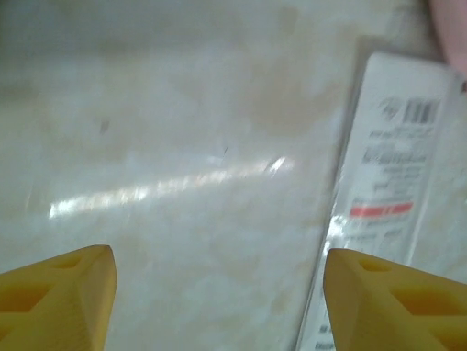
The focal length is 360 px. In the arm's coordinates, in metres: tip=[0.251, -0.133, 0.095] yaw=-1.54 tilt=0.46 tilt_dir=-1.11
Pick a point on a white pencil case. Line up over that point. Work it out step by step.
White pencil case: pixel (388, 176)
Where the gripper would land: (146, 163)
Gap right in the image ≈ 0.142 m
Gap up in the image ≈ -0.024 m
Image right, in the arm's axes = (cos(yaw), sin(yaw)) = (cos(-1.54), sin(-1.54)) = (0.031, -1.000)
Image up, in the arm's axes = (-sin(yaw), cos(yaw)) = (1.000, 0.031)
Move = gap right × image right + gap up × image up = 0.142 × (0.031, -1.000) + (-0.024) × (1.000, 0.031) = (-0.020, -0.143) m
Target = tip + move = (0.251, -0.133) + (-0.020, -0.143) = (0.231, -0.276) m
Length of the move = √((-0.020)² + (-0.143)²) = 0.144 m
Lined up before moving (within 0.02 m)? 0.144 ≥ 0.02, so no
